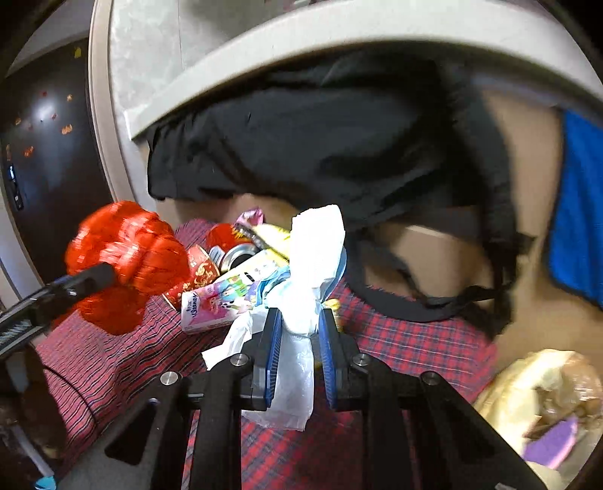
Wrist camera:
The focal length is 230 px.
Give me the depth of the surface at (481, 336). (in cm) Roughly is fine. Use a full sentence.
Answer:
The depth of the surface at (481, 336) is 19 cm.
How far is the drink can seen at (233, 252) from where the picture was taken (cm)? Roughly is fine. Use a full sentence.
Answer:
The estimated depth of the drink can seen at (233, 252) from the camera is 32 cm.
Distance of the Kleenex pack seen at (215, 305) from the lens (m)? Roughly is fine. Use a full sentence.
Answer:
In this image, the depth of the Kleenex pack seen at (215, 305) is roughly 0.25 m.
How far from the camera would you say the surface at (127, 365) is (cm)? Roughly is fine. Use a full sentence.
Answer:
The distance between the lens and the surface at (127, 365) is 21 cm.
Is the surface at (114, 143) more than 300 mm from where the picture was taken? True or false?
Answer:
true
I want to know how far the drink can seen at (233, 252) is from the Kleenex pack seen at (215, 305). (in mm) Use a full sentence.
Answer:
As the crow flies, the drink can seen at (233, 252) to the Kleenex pack seen at (215, 305) is 93 mm.
